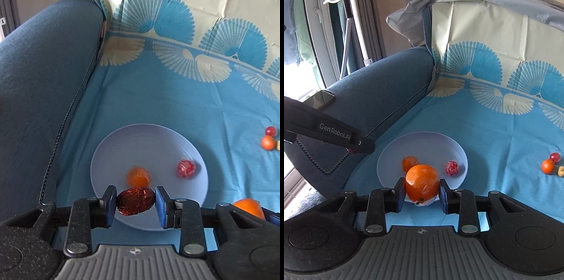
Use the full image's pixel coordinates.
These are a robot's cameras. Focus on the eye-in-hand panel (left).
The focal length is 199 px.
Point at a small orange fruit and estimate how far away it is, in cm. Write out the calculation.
Position in the image: (138, 175)
Edges: (125, 177), (150, 176)
Apparent span = √((150 − 125)² + (177 − 176)²) = 25 px
Physical span ≈ 3.8 cm
Depth = focal length × physical span / apparent span = 199 × 3.8 / 25 = 30.2 cm
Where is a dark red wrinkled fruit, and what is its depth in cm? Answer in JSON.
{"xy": [135, 202], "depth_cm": 13.4}
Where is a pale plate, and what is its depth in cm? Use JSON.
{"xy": [142, 138], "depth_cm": 37.4}
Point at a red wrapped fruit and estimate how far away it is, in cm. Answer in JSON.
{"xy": [186, 168], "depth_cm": 33.3}
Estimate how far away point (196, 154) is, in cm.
35.7
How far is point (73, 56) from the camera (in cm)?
36.4
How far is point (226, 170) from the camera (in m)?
0.372
